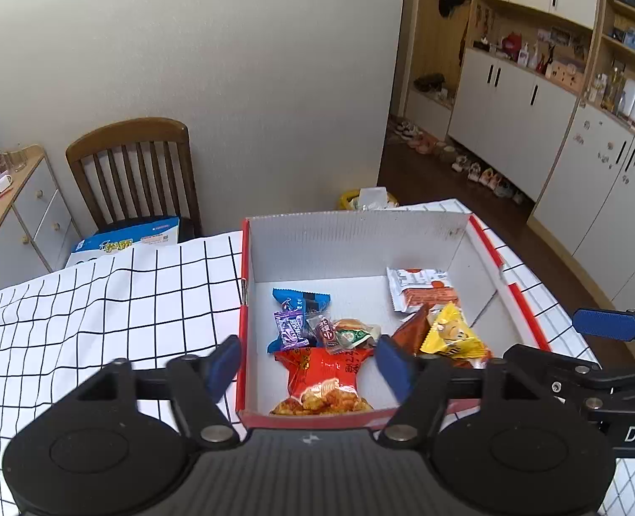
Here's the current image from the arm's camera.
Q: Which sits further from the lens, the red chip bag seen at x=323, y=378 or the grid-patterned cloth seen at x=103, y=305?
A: the grid-patterned cloth
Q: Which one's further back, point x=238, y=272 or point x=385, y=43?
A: point x=385, y=43
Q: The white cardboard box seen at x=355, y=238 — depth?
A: about 36.2 cm
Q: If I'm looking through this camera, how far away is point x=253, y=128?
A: about 98.8 cm
